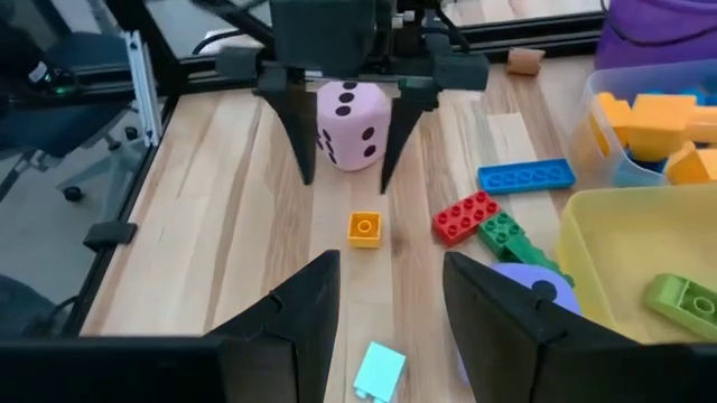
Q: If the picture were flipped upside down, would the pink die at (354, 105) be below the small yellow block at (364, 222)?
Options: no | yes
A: yes
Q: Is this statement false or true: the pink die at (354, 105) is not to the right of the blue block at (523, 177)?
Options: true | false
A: true
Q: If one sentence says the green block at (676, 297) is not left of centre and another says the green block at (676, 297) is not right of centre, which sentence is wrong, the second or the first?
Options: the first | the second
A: the second
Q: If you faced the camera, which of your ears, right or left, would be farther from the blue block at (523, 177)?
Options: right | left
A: right
